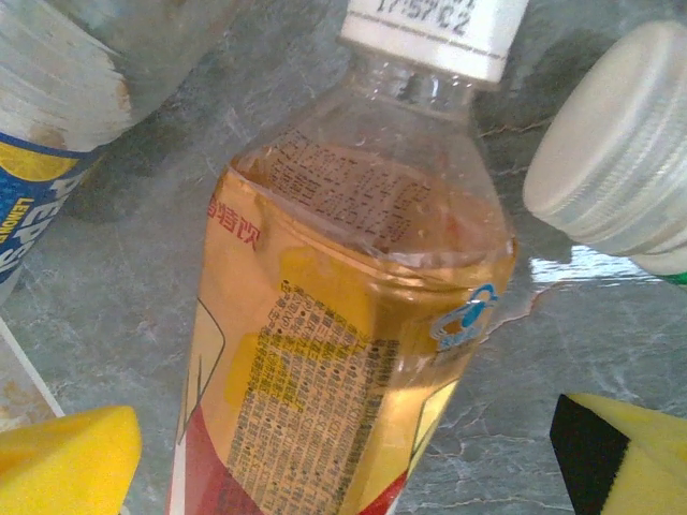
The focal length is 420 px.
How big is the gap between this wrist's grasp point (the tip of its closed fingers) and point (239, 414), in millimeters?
23

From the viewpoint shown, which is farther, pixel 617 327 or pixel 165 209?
pixel 165 209

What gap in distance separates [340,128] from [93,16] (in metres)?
0.057

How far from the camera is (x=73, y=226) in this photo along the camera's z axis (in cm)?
16.3

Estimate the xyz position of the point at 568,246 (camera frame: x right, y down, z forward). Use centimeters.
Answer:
(6.6, -0.4, 12.0)

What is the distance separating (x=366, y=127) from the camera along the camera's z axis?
2.85 inches

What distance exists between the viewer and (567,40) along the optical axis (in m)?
0.099

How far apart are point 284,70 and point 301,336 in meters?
0.078

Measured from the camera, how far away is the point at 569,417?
0.086 metres

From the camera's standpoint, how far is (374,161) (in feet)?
0.232

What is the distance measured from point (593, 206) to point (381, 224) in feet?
0.130

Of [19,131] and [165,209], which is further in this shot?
[165,209]

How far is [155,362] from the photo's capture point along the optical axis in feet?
0.616

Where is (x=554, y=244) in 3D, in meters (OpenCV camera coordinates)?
(0.062, -0.004, 0.121)

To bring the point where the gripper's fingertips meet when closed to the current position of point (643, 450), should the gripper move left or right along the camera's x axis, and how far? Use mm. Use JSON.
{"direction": "right", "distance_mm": 46}

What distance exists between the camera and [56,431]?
0.077 m

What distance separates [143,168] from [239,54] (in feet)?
0.176

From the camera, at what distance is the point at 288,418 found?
0.290ft

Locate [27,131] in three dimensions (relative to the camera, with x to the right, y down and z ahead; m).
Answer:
(-0.067, -0.027, 0.090)

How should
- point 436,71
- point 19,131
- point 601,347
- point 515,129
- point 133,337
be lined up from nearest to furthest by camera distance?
point 436,71, point 19,131, point 515,129, point 601,347, point 133,337

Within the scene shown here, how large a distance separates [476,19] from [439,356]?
56mm

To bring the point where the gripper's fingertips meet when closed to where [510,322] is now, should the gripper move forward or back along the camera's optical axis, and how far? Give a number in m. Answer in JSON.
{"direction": "forward", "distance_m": 0.042}

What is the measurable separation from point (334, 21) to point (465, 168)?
0.060 metres

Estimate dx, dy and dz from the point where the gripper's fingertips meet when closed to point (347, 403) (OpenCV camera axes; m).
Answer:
(0.001, -0.007, -0.014)

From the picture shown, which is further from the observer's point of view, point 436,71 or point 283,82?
point 283,82

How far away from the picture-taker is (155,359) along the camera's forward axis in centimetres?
18.7

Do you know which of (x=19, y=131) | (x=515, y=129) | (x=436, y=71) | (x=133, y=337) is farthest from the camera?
(x=133, y=337)
